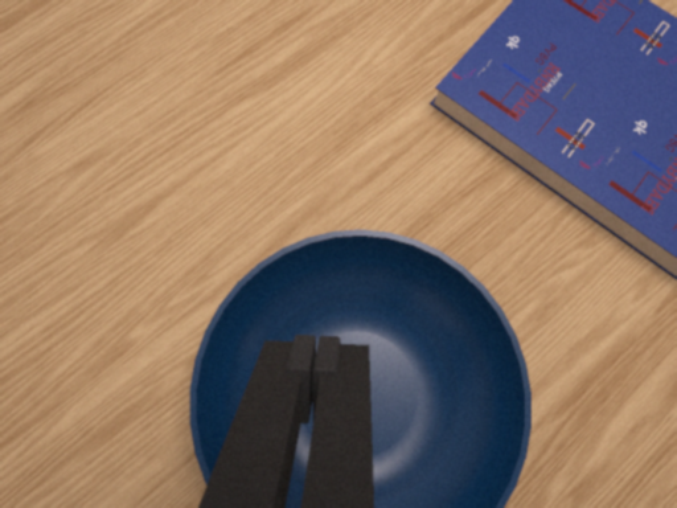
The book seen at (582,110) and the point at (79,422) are 12.8 in apart.
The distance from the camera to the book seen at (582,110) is 11.4 in.
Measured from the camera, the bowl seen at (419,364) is 10.3 in away.
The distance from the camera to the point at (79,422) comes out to 10.0 in.
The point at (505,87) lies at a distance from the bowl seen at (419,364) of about 6.6 in.
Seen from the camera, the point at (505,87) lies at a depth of 11.6 in.
